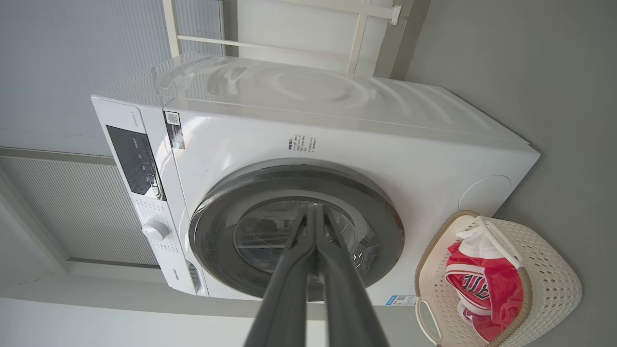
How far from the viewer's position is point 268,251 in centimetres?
64.2

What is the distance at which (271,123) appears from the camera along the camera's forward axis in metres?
0.367
